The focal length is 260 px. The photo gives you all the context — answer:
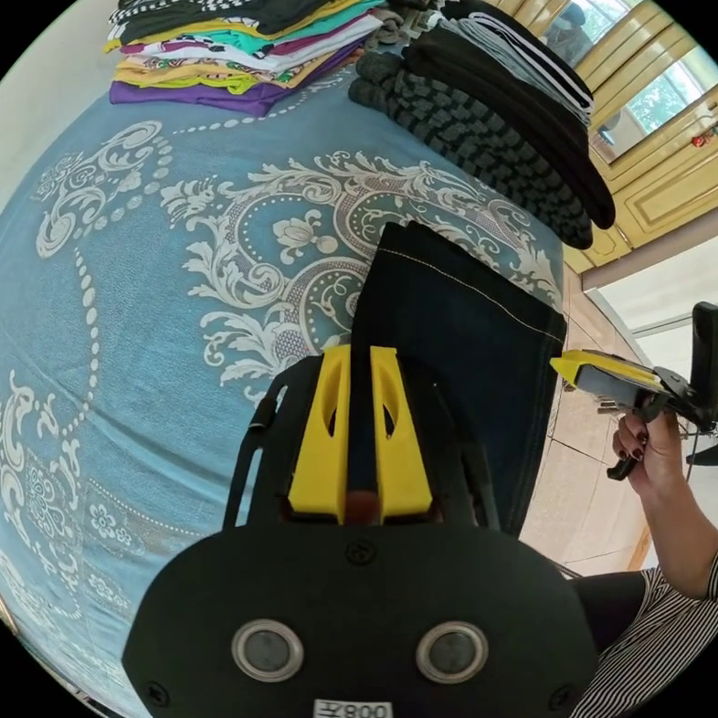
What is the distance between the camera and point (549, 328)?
0.320 m

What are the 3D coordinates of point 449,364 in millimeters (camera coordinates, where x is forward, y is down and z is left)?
(291, 6, -107)

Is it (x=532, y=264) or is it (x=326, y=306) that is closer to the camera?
(x=326, y=306)

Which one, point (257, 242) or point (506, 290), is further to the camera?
point (506, 290)

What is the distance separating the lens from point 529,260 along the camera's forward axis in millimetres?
338

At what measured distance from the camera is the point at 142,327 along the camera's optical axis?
0.722 feet

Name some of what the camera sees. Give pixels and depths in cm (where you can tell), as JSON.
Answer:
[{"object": "blue patterned bedspread", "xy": [101, 323]}, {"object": "black jeans", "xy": [458, 343], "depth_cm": 29.6}]

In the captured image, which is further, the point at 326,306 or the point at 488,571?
the point at 326,306

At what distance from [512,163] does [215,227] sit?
45.1 cm

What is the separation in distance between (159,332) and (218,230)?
0.132m

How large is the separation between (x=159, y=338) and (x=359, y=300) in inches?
8.74

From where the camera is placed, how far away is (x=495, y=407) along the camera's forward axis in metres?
0.295

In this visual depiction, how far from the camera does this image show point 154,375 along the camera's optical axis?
8.61 inches

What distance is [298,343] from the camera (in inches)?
10.01

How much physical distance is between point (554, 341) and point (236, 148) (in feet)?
1.802

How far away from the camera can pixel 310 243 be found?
0.891 feet

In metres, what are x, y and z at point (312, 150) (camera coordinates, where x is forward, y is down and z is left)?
(0.293, -0.299, 0.067)

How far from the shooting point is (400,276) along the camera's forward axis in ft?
0.966
